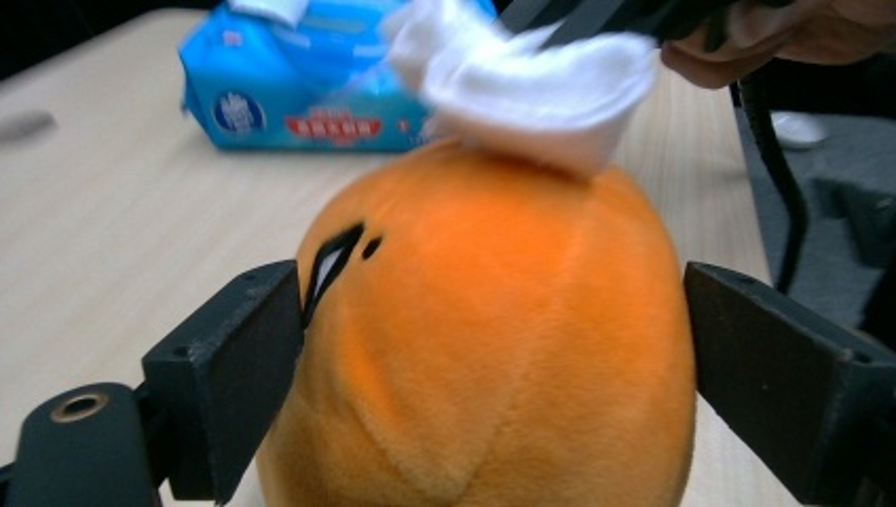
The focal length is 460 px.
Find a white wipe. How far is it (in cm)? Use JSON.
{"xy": [535, 102], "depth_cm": 8.4}
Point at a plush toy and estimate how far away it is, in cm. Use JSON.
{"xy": [493, 391], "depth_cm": 6.5}
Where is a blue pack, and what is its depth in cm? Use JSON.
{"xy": [296, 87], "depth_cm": 26.8}
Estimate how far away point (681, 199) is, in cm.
25.9
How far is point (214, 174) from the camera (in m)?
0.30
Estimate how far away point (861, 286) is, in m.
0.97
